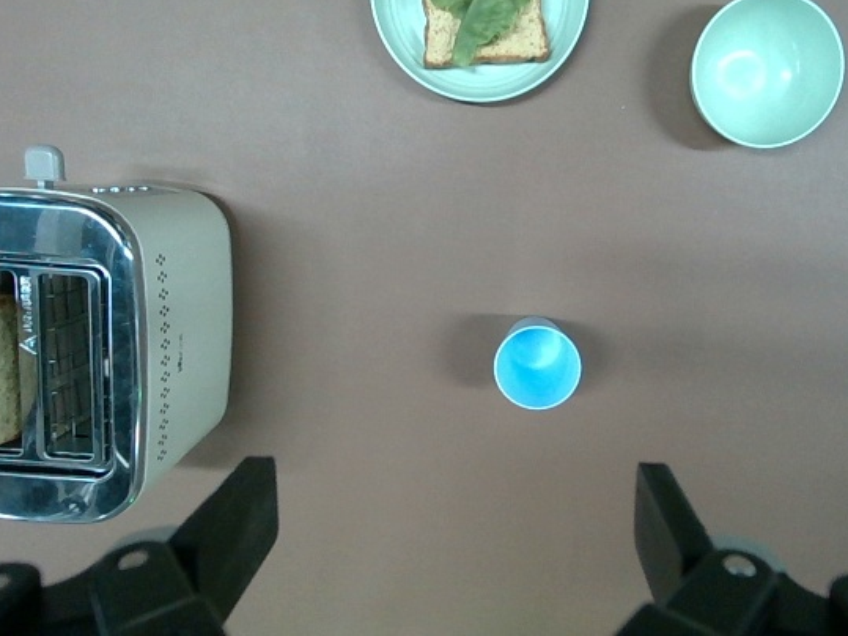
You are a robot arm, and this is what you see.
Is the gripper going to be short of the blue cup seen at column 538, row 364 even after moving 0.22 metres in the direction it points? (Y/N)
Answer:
Y
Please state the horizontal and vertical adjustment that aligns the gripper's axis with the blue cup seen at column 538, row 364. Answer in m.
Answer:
Right by 0.052 metres; down by 0.074 metres
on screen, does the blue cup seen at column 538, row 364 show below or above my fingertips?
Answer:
Above
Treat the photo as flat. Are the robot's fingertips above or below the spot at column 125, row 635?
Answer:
Above
